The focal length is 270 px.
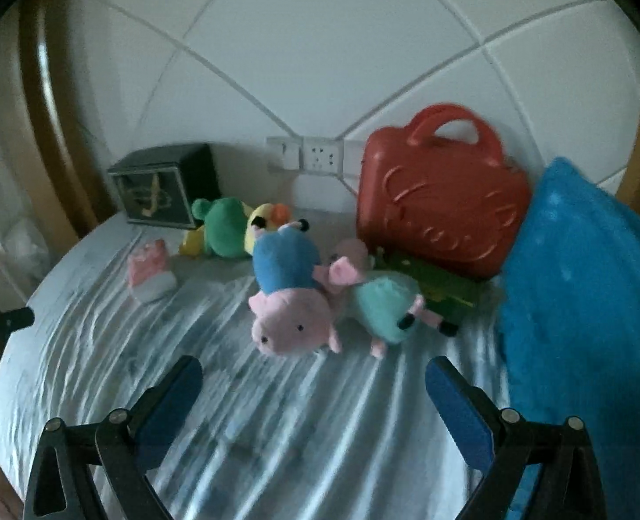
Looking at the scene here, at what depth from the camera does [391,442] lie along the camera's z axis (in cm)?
27.3

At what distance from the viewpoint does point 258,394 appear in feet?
1.063

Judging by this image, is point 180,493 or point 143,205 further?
point 143,205

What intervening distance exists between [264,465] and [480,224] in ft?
1.505

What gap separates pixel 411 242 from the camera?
428 mm

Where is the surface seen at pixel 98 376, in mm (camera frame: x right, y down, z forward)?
(-375, 189, 312)

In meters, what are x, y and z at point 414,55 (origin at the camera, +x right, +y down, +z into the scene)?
(0.164, -0.361, 0.353)

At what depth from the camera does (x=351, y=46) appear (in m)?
0.368

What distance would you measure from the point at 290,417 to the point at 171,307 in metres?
0.281

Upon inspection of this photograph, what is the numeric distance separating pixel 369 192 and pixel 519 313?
10.89 inches

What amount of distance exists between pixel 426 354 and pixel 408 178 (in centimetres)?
25.8

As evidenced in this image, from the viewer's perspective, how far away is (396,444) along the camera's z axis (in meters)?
0.271

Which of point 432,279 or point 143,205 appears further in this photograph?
point 143,205

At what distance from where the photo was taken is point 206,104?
0.487 meters

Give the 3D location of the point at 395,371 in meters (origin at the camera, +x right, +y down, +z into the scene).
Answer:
(0.106, 0.155, 0.346)

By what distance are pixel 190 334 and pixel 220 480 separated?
233 mm

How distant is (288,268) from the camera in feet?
1.110

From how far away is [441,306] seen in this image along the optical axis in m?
0.386

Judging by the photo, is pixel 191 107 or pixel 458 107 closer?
pixel 458 107

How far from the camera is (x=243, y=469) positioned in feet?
0.814

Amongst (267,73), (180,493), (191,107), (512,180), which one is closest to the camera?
(180,493)

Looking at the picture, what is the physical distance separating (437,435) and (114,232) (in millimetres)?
858

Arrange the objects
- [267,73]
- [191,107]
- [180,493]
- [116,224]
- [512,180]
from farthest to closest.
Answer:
[116,224], [191,107], [267,73], [512,180], [180,493]
